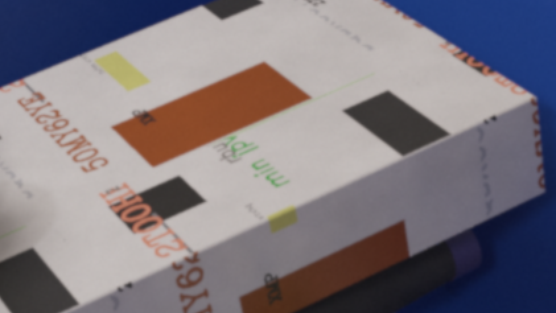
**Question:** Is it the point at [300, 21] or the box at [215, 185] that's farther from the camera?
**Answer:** point at [300, 21]

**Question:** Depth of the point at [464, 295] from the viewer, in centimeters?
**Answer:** 101.2

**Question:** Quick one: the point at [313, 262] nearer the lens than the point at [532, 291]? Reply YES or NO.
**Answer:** YES

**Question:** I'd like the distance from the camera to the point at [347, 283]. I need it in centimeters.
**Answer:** 81.2

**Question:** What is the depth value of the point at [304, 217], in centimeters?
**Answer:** 78.1

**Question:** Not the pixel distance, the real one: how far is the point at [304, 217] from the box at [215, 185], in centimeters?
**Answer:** 4.8

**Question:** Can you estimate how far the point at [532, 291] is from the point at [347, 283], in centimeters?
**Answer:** 18.3

